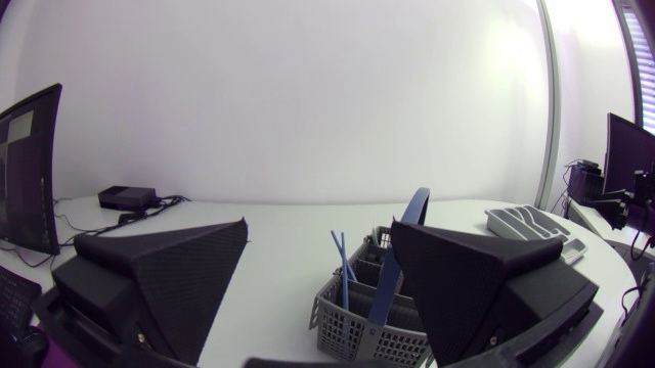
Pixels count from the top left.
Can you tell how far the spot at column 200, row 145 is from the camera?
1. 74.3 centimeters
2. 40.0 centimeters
1.
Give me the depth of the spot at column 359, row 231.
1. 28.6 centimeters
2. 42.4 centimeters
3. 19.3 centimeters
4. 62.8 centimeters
4.
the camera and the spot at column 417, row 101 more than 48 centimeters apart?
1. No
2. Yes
2.
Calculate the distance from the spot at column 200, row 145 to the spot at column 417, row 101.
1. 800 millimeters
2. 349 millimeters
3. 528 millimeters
1.
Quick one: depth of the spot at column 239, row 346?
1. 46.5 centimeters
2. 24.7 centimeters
2.
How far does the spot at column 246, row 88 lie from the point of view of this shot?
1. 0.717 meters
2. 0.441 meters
1.
